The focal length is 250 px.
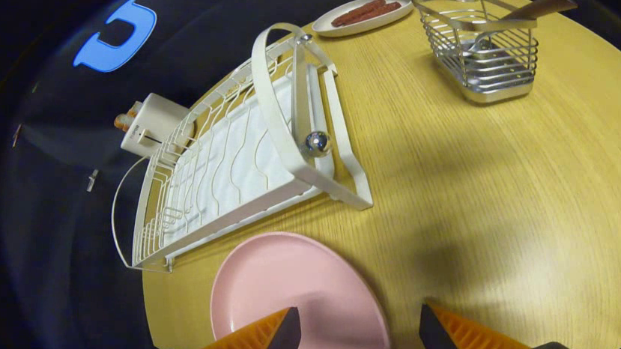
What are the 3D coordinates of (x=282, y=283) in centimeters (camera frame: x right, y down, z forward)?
(-2.9, 10.7, 19.5)

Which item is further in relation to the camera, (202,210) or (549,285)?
(202,210)

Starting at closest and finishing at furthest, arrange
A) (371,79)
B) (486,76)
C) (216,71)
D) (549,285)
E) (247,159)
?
(549,285) < (486,76) < (371,79) < (247,159) < (216,71)

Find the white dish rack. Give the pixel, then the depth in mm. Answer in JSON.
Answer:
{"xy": [234, 154], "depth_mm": 342}

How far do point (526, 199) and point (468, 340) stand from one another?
0.111 m

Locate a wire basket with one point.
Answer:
(485, 49)

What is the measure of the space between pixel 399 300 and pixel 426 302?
0.065 ft

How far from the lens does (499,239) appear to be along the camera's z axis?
4.55 inches

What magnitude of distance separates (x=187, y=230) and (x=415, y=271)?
1.137ft

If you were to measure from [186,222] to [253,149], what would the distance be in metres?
0.186

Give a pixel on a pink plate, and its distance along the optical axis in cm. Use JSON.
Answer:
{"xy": [317, 311], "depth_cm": 16.5}

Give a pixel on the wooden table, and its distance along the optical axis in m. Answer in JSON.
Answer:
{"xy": [549, 184], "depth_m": 0.107}

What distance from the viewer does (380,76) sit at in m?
0.257

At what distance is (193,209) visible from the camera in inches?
14.28

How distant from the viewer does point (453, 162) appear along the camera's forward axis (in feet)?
0.524

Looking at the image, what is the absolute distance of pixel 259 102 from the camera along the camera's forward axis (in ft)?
0.415

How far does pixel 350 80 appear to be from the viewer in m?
0.287

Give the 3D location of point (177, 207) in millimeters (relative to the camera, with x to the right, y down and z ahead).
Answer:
(-251, 56, 409)

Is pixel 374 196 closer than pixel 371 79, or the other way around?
pixel 374 196

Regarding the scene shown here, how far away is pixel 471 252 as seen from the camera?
124 mm

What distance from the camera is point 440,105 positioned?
0.190 meters

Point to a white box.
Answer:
(152, 124)
